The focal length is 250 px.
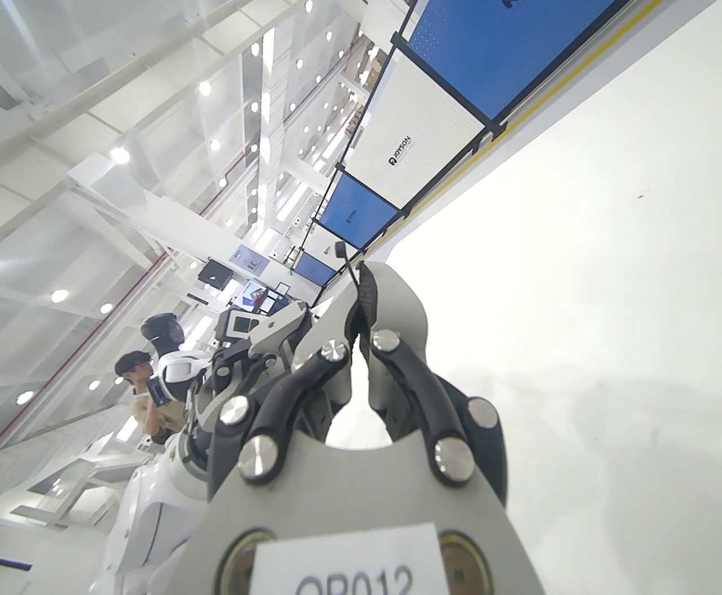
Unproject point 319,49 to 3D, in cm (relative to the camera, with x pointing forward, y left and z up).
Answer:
(472.1, 104.4, 435.6)

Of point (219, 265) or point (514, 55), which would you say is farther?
point (219, 265)

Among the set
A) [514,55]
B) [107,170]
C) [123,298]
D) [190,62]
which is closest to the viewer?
[514,55]

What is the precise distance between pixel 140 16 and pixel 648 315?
4.536m

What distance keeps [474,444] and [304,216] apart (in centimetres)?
599.8

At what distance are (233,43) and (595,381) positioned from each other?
177.63 inches

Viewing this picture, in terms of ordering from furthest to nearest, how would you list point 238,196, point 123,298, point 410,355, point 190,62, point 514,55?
point 238,196, point 123,298, point 190,62, point 514,55, point 410,355

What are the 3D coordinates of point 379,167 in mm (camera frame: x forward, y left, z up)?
(2422, -38, 1095)

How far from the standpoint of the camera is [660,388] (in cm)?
14.1

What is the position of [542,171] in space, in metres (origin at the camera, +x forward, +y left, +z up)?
(0.330, -0.221, 0.144)

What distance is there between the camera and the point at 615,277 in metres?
0.191

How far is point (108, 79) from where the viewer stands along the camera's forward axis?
8.304ft

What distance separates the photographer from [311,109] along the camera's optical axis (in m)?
5.166

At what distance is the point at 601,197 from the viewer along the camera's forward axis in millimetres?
236

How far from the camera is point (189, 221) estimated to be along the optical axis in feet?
10.018

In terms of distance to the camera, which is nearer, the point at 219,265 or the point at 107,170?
the point at 107,170

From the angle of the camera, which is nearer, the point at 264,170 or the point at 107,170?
the point at 107,170

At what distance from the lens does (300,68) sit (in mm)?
4537

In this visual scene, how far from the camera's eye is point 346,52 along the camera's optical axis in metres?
5.198

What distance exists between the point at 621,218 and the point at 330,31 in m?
6.535

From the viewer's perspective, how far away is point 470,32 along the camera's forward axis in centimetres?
139.7

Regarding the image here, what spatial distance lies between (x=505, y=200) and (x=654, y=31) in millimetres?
1300

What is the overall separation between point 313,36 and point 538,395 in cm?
619.9
